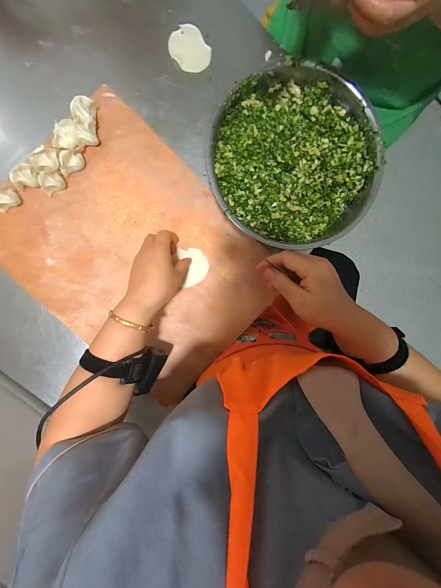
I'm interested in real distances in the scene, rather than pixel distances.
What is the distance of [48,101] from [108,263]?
1.028 ft

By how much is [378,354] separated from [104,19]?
0.70m

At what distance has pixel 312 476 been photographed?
0.18m

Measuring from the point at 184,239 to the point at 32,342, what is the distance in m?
0.34

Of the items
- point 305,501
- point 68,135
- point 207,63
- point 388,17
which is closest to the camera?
point 305,501

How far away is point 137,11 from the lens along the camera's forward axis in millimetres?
412

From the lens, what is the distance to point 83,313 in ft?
1.39

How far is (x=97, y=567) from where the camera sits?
13.6cm

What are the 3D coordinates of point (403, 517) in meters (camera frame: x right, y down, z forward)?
(0.110, 0.134, 0.140)

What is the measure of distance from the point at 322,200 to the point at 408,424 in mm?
361

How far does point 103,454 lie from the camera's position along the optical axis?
0.823 ft

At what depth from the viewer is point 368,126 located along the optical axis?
1.236 ft

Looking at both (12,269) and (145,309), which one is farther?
(12,269)

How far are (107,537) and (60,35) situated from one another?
68.8cm

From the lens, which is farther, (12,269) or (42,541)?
(12,269)

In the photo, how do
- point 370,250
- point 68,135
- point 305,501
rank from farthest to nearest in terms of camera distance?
point 370,250 > point 68,135 > point 305,501

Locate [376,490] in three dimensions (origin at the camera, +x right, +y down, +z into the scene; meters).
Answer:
(0.102, 0.128, 0.153)

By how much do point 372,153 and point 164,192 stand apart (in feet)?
1.16

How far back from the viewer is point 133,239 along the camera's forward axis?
0.42 m

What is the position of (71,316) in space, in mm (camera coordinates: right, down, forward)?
(-269, 41, 422)

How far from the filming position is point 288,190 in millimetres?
386

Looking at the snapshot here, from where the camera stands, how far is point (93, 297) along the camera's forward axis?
0.42 meters
